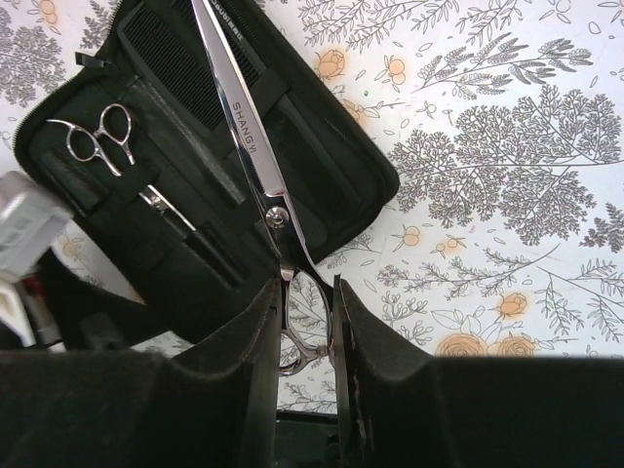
Query: does point (435, 304) exceed 140 mm in distance from the camera
Answer in JSON.
Result: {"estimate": true}
Query: How far off is point (45, 50) from point (420, 106)? Measure in mm. Answer in JSON.
Result: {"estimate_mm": 280}
Query: How far apart are point (435, 304) and point (80, 244) in real space, point to point? Measure in mm. Answer in JSON.
Result: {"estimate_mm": 295}
Query: i need the depth for point (80, 244)
Measure in mm. Answer in JSON.
Result: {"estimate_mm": 321}
